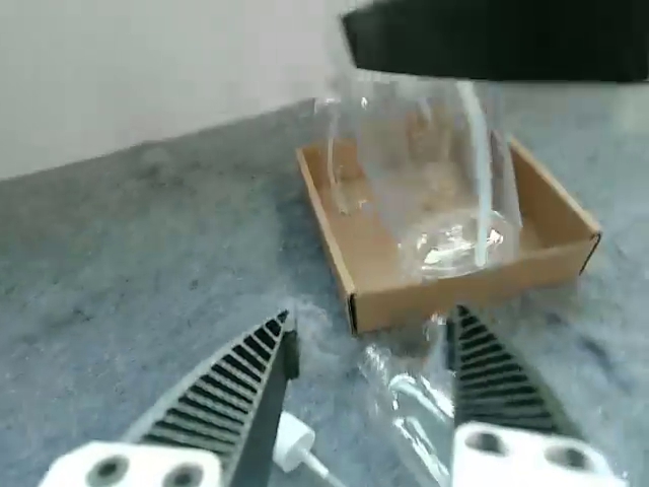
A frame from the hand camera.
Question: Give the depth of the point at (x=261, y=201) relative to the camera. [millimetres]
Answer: 375

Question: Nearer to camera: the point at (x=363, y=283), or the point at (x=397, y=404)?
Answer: point at (x=397, y=404)

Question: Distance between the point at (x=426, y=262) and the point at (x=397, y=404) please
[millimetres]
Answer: 103

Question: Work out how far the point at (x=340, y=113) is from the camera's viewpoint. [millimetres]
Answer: 307

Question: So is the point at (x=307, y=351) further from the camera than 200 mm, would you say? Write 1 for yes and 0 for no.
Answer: 1

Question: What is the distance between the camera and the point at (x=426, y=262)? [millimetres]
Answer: 311

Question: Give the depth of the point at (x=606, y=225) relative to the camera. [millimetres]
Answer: 318

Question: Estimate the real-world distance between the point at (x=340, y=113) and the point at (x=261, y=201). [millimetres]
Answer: 107

